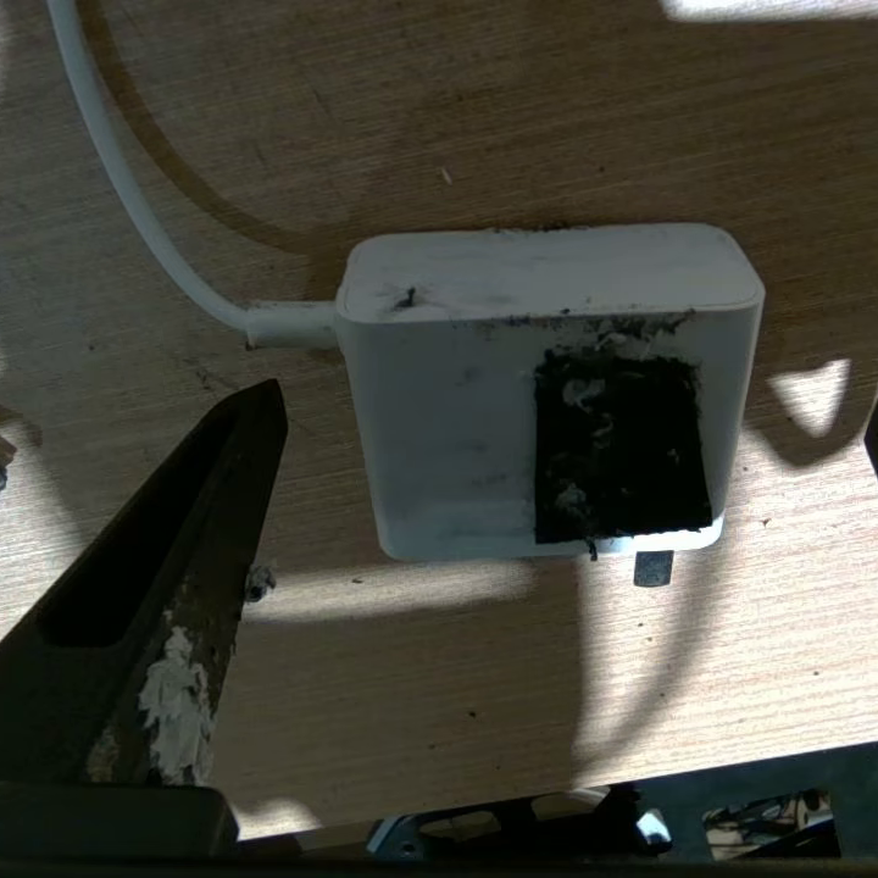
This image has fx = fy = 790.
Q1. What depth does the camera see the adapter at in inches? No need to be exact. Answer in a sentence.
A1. It's 4 inches away.

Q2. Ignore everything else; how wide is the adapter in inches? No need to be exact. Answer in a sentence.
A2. My estimate is 2 inches.

